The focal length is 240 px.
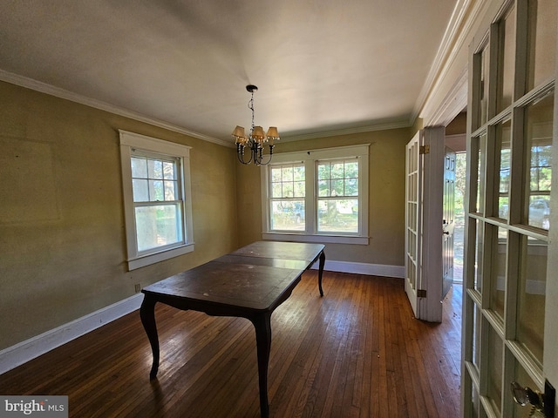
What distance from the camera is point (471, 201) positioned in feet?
3.49

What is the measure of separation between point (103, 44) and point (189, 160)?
2.11m

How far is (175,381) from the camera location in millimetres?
1748

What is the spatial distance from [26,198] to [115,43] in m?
1.55

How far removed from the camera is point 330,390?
1646mm

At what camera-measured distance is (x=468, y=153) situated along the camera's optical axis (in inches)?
42.9

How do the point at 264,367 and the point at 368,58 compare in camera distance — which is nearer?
the point at 264,367

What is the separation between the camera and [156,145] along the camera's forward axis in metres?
3.11

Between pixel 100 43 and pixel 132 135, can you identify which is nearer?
pixel 100 43

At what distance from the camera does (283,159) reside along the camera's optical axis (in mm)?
4281

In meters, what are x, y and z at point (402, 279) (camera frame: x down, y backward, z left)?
(1.09, -3.64, -1.90)

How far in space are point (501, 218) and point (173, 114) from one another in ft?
10.5

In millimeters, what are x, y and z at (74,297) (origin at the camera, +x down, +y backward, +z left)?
(875, -2336, 2022)

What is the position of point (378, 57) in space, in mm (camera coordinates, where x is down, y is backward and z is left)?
(-1156, -1805, -763)

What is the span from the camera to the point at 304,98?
2.55 metres

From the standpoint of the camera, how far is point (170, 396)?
1.62 metres

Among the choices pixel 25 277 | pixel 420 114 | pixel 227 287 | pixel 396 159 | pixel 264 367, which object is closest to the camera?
pixel 264 367

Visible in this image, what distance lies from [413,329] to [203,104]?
3228mm

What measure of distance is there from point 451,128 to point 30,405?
4.91m

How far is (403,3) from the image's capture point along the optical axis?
4.23ft

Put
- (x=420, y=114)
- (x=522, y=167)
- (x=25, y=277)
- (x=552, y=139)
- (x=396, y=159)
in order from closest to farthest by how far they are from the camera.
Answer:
(x=552, y=139) → (x=522, y=167) → (x=25, y=277) → (x=420, y=114) → (x=396, y=159)

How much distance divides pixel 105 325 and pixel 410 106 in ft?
14.1

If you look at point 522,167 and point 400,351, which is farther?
point 400,351
